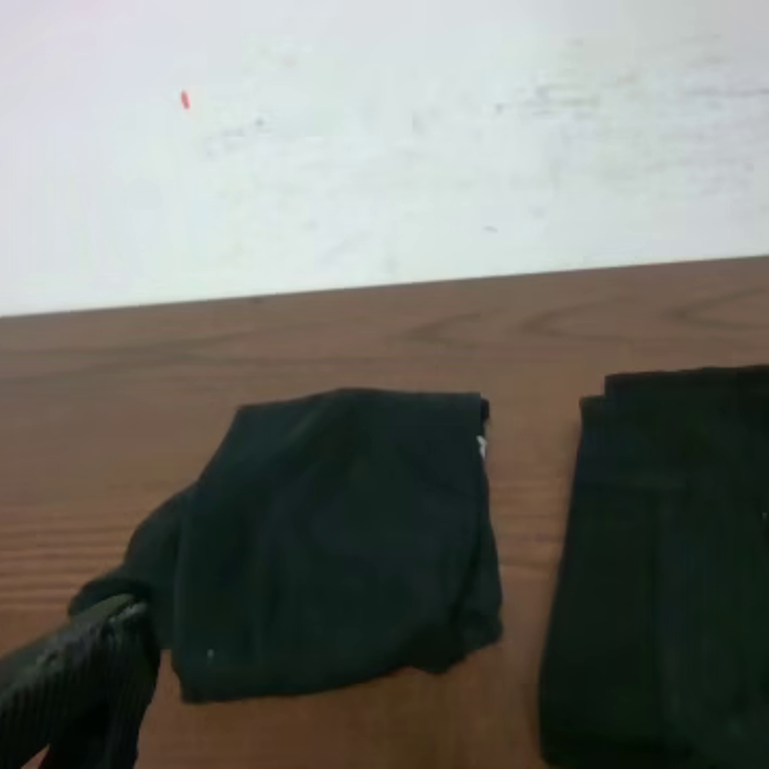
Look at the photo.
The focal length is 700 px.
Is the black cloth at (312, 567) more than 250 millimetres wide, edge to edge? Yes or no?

No.

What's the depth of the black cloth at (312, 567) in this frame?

About 0.293 metres.

